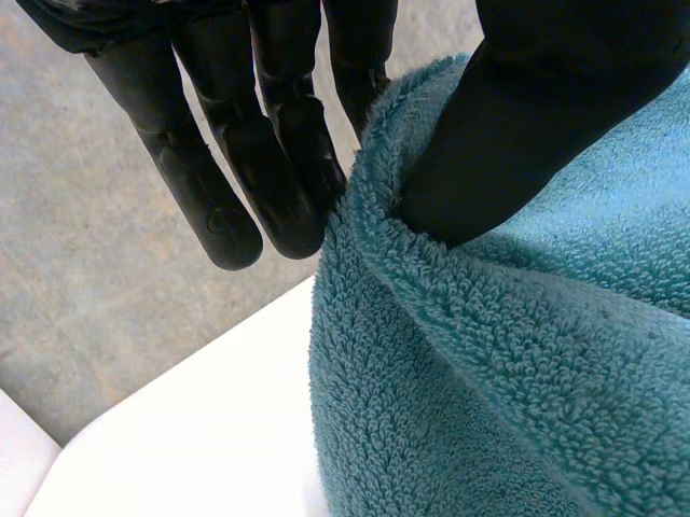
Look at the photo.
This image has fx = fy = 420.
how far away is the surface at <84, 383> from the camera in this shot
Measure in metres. Around 0.565 m
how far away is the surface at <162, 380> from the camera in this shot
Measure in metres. Around 0.573 m
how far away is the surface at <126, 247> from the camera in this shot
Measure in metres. Around 0.552 m
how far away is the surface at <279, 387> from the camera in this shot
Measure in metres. Around 0.414 m
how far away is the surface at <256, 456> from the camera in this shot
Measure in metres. Around 0.342 m
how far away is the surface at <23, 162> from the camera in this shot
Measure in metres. Around 0.502 m
